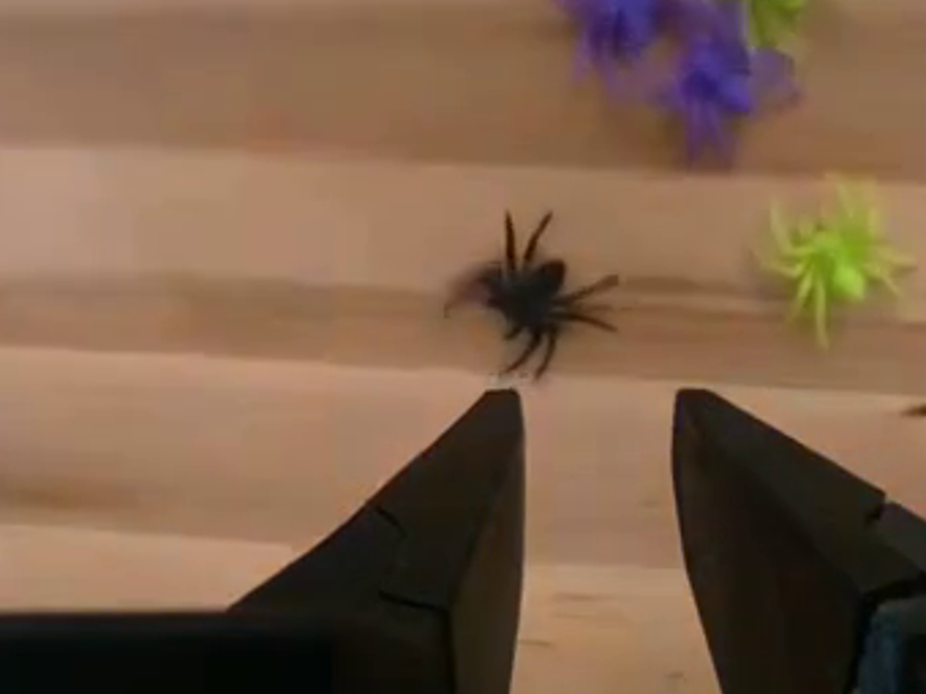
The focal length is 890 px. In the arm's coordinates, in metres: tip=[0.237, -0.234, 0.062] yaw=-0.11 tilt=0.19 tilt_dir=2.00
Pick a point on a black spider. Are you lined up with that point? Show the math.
Black spider: at (529, 295)
Spot straight below the gripper: (613, 294)
Error right in the picture: about -0.017 m
Error up in the picture: about -0.001 m
Picture right, in the arm's axes = (cos(yaw), sin(yaw)) = (cos(-0.11), sin(-0.11)) = (0.994, -0.110)
Picture up, in the arm's axes = (-sin(yaw), cos(yaw)) = (0.110, 0.994)
Move = error right * picture right + error up * picture up = -0.017 * (0.994, -0.110) + (-0.001) * (0.110, 0.994) = (-0.017, 0.001) m
New position = tip + move = (0.237, -0.234) + (-0.017, 0.001) = (0.220, -0.233) m
Length of the move = sqrt((-0.017)^2 + 0.001^2) = 0.017 m
Lined up (within 0.02 m)? 0.017 < 0.02, so yes
